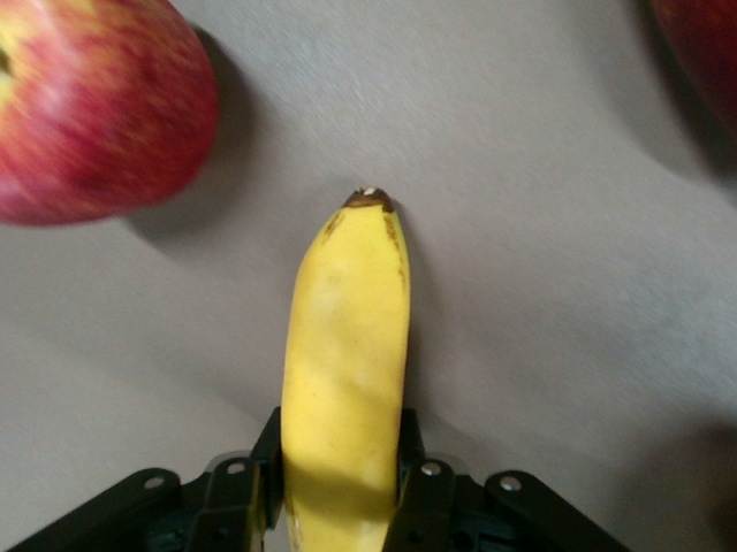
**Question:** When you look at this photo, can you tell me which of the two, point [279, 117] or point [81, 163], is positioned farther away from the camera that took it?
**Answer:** Point [279, 117].

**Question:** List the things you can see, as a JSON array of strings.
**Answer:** ["banana", "red and yellow apple", "dark red round object", "black gripper", "grey surface"]

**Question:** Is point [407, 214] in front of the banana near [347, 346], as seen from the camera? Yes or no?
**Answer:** No.

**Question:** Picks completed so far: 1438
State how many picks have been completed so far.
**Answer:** So far, 1438 picks have been completed.

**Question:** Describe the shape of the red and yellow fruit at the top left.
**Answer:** It is rounded, roughly like a ball.

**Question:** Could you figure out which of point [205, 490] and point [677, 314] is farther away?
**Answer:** Point [677, 314].

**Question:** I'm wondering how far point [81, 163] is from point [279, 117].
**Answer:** 6.5 centimetres.

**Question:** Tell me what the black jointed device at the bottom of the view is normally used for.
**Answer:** Gripping and holding objects

